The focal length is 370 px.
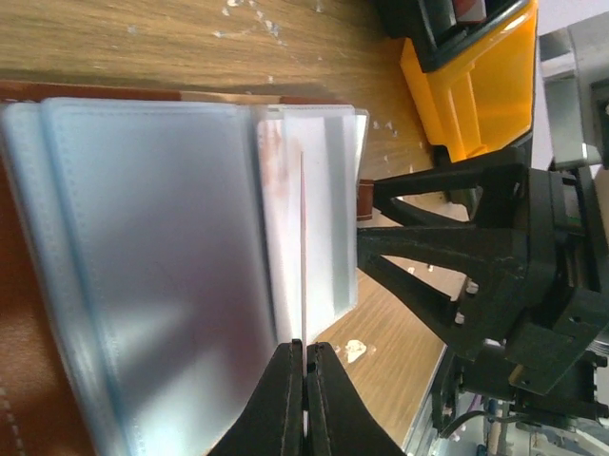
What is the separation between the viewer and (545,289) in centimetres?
13.0

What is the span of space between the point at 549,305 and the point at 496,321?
0.066ft

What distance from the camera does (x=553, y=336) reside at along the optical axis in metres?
0.13

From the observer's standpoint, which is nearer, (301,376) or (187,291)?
(301,376)

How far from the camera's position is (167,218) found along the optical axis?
0.09 metres

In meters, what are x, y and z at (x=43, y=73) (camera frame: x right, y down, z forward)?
(-0.054, -0.033, 0.077)

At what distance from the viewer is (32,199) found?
0.07m

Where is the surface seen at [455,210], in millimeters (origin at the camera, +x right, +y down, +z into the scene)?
(163, -23, 399)

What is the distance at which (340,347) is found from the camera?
20.1 cm

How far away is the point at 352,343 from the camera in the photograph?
214mm

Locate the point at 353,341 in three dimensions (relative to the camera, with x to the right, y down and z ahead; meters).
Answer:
(0.029, 0.063, 0.215)

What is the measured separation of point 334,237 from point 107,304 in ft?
0.32

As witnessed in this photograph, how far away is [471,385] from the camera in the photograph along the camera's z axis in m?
0.44

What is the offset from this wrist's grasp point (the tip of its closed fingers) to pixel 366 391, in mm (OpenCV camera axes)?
(40, 68, 142)

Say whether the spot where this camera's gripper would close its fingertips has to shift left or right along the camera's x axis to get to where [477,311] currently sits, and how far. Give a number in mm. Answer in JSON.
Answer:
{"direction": "right", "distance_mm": 69}

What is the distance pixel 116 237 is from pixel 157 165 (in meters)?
0.02

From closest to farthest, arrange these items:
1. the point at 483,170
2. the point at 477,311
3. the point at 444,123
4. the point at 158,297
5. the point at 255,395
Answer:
the point at 255,395
the point at 158,297
the point at 477,311
the point at 483,170
the point at 444,123

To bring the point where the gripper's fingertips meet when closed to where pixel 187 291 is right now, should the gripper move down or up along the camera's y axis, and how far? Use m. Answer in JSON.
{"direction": "up", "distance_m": 0.018}

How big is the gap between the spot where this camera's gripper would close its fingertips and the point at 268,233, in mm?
49

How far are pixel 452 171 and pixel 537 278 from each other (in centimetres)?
7.7

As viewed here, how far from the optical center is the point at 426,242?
0.15 m

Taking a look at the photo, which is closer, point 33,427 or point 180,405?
point 33,427

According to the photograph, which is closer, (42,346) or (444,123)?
(42,346)

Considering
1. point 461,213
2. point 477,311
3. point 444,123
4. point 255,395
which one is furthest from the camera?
point 461,213

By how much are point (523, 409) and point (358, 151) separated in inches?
15.01

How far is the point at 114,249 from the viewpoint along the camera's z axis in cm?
8.3
